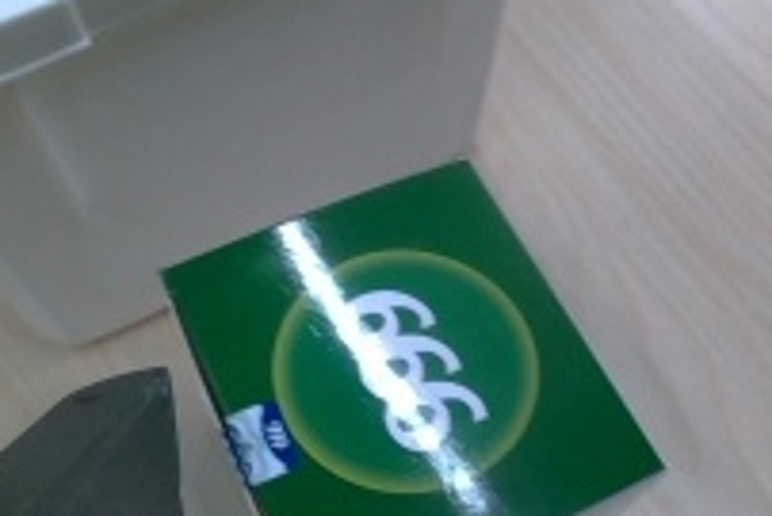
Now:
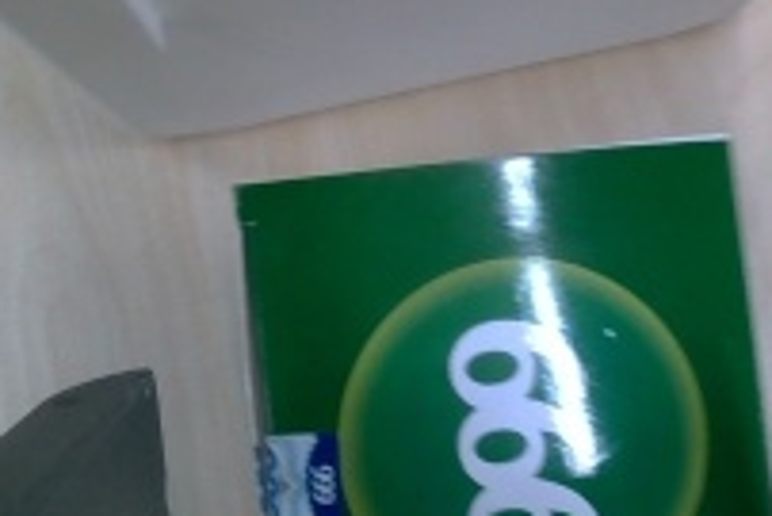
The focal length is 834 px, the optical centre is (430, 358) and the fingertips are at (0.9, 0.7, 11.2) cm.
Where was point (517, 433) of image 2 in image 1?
[401, 358]
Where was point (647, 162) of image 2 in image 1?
[424, 183]
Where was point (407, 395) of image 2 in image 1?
[317, 356]
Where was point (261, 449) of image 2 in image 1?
[225, 429]
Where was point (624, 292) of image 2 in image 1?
[440, 257]
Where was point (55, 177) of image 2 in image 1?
[8, 400]
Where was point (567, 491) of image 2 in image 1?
[448, 384]
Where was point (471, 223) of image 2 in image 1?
[325, 244]
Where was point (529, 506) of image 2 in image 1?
[426, 401]
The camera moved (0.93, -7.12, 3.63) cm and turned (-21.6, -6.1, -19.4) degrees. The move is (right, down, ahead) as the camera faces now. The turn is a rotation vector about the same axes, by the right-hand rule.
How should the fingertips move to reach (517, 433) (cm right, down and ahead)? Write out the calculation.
Match in image 1: (401, 358)
Lens distortion: small
With the camera's turn undone = (401, 358) rotated by (21.6, 6.1, 19.4) degrees = (548, 39)
Parallax in y = 39 - 433 = -394 px
Pixels from centre = 39 - 358 = -319 px
Depth = (focal length × move down - pixels from centre × move ahead) / parallax = (834 × (-7.12) - (-319) × 3.63) / (-394) = (-5938.08 - (-1157.97)) / (-394) = -4780.11 / (-394) = 12.1 cm
Right of the camera = (x - centre x) × depth / focal length = (517 - 430) × 12.1 / 834 = 1.3 cm
Down from the camera = (y - centre y) × depth / focal length = (433 - 358) × 12.1 / 834 = 1.1 cm
Offset = (right, down, depth) - fingertips = (1.3, 1.1, 12.1) - (0.9, 0.7, 11.2) = (0.4, 0.4, 0.9) cm
Between the fingers? maybe
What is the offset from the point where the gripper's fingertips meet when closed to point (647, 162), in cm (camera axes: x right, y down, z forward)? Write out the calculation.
Match in image 1: (424, 183)
Lens distortion: small
With the camera's turn undone = (424, 183) rotated by (21.6, 6.1, 19.4) degrees = (648, -163)
Parallax in y = -163 - 162 = -325 px
Pixels from centre = -163 - 358 = -521 px
Depth = (focal length × move down - pixels from centre × move ahead) / parallax = (834 × (-7.12) - (-521) × 3.63) / (-325) = (-5938.08 - (-1891.23)) / (-325) = -4046.85 / (-325) = 12.5 cm
Right of the camera = (x - centre x) × depth / focal length = (647 - 430) × 12.5 / 834 = 3.3 cm
Down from the camera = (y - centre y) × depth / focal length = (162 - 358) × 12.5 / 834 = -2.9 cm
Offset = (right, down, depth) - fingertips = (3.3, -2.9, 12.5) - (0.9, 0.7, 11.2) = (2.4, -3.6, 1.3) cm
Between the fingers? no
